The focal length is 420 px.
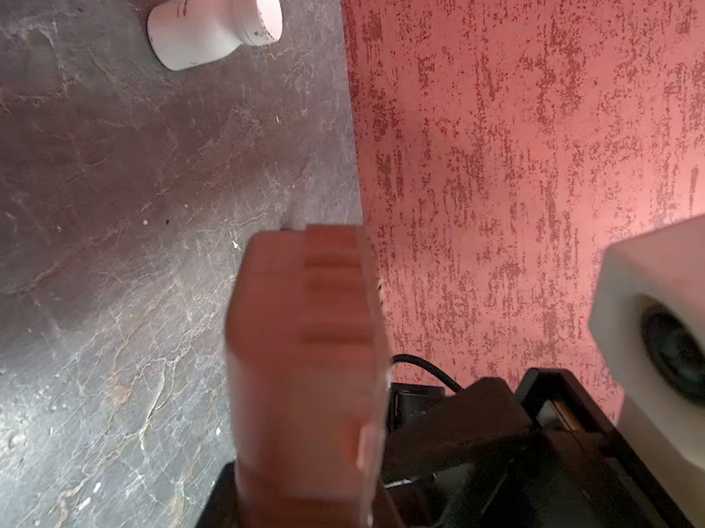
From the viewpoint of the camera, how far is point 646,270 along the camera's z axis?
0.08 m

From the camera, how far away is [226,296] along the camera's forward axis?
0.991ft

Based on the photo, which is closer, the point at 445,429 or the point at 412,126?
the point at 445,429

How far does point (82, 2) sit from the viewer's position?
184 mm

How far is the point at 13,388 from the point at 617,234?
2.417 feet

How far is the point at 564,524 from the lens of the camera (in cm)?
12.6

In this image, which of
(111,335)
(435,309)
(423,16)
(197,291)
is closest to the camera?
(111,335)

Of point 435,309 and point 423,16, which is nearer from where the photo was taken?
point 423,16

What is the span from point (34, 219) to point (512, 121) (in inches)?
25.26

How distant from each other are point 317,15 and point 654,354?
52.6cm

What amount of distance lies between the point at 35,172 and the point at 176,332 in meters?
0.12

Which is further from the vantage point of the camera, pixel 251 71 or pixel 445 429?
pixel 251 71

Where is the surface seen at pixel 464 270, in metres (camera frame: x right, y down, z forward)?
(0.182, 0.008, 0.741)

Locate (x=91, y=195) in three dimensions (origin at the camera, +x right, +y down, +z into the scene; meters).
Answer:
(-0.128, -0.032, 0.189)

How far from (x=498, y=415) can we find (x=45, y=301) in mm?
181

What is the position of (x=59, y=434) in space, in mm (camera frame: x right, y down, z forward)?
(-129, 70, 172)

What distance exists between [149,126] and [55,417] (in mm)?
149

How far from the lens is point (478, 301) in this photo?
0.75m

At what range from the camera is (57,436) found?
171 mm

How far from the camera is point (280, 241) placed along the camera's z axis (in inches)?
2.75

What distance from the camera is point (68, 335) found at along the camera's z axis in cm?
17.7

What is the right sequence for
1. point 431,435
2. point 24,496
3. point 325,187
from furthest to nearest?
point 325,187, point 24,496, point 431,435

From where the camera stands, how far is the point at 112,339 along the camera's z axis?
200mm
